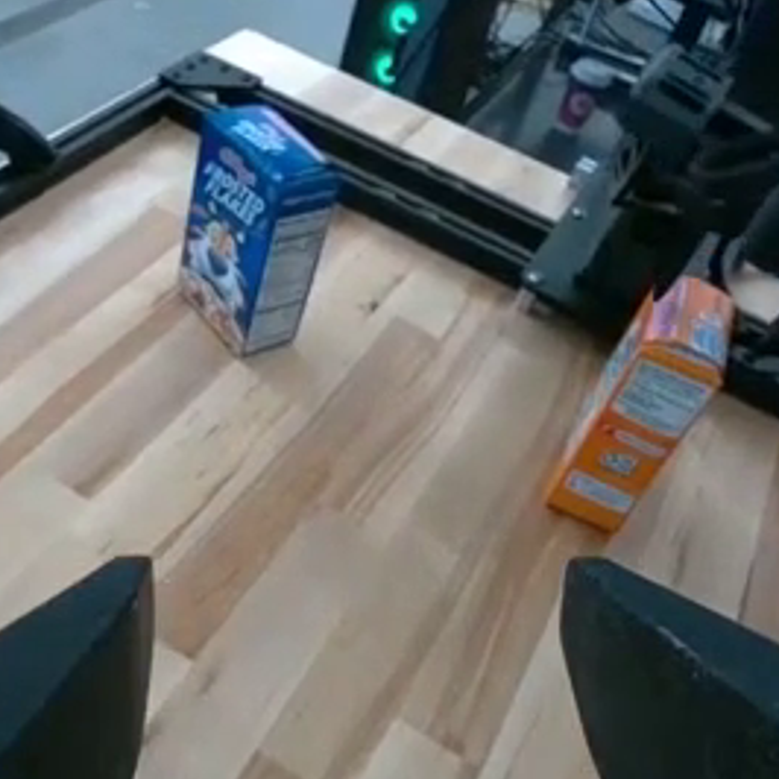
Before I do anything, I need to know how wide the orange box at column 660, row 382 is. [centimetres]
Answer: approximately 4.8 centimetres
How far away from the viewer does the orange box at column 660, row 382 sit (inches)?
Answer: approximately 18.0 inches
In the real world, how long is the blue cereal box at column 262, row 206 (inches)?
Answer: approximately 5.4 inches
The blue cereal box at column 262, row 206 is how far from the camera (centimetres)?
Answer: approximately 50.1 centimetres
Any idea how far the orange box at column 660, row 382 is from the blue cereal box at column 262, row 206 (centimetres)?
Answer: approximately 22.0 centimetres
